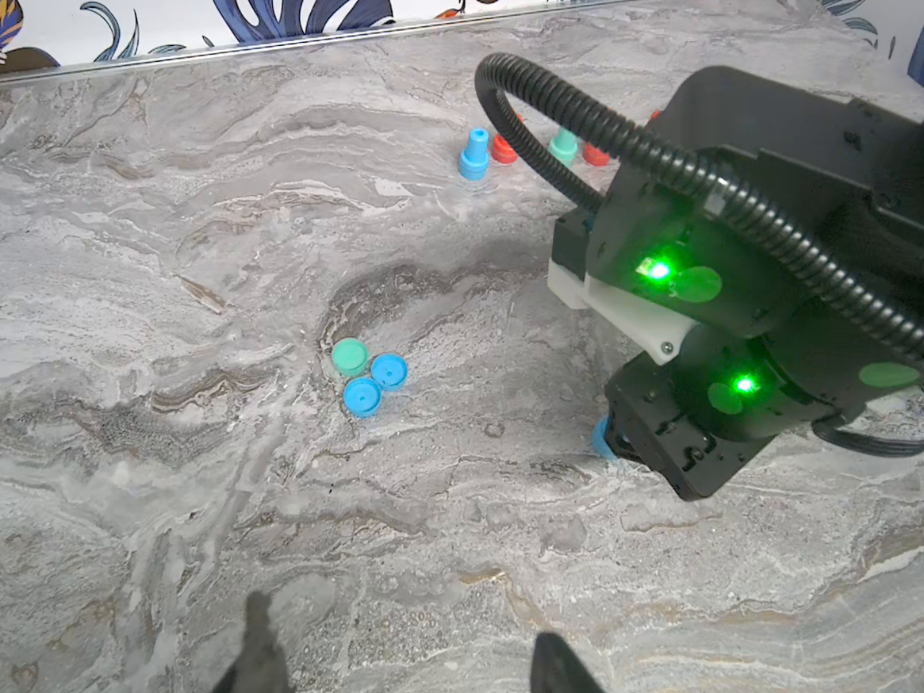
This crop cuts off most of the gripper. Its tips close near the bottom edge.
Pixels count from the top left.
How far should you strafe to line up with the green cap at (348, 355)? A rough figure will do.

Left: 4 centimeters.

Distance from the jaw tips to the green cap at (348, 355) along the approach axis? A rough figure will do.

29 centimeters.

